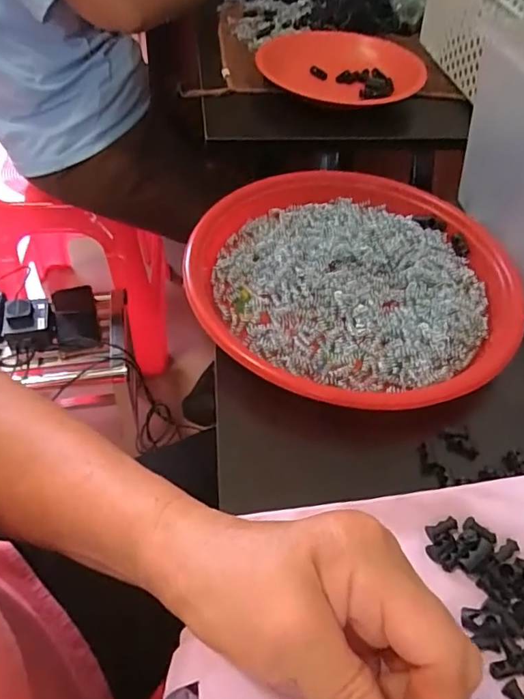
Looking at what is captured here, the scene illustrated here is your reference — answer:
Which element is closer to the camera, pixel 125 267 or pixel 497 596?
pixel 497 596

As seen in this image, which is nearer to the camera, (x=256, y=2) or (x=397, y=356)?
(x=397, y=356)

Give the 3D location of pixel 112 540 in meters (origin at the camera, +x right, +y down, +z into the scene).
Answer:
(-0.069, 0.087, 0.242)

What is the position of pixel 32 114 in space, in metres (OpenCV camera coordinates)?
(-0.352, -0.361, 0.775)

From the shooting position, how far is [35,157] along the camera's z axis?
0.814 meters

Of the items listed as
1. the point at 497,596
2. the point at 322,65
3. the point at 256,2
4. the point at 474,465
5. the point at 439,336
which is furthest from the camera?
the point at 256,2

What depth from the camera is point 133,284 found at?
113.4 centimetres

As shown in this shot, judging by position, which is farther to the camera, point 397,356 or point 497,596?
point 397,356

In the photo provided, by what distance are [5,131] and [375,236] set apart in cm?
67.9

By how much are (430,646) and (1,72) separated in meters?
0.859

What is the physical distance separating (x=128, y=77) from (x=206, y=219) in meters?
0.556

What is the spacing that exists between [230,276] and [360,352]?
0.113 m

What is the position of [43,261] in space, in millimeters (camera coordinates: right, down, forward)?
(-607, -246, 1420)

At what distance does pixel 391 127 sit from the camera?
0.672 m

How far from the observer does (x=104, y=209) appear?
0.896m

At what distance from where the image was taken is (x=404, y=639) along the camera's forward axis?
7.42 inches

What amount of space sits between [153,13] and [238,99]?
0.786 ft

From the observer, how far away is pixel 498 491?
294 millimetres

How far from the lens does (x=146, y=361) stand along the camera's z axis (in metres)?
1.232

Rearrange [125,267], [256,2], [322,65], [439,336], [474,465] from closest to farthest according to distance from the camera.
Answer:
[474,465]
[439,336]
[322,65]
[256,2]
[125,267]

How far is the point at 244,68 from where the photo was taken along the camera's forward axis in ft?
2.087

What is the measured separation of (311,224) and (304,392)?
17.0 centimetres

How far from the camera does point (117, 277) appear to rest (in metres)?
1.116
